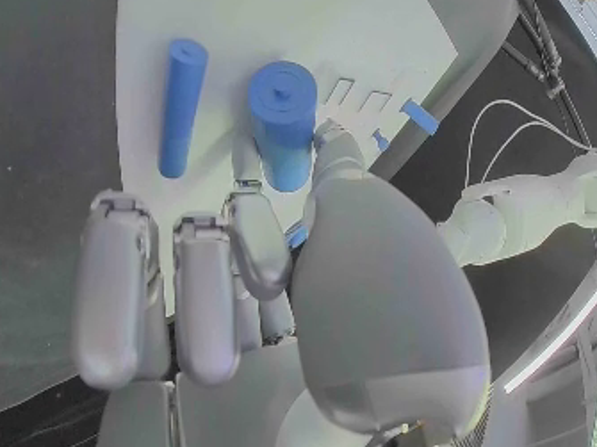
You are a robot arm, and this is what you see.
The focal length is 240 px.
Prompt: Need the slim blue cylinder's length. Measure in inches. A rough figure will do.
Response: About 2 inches

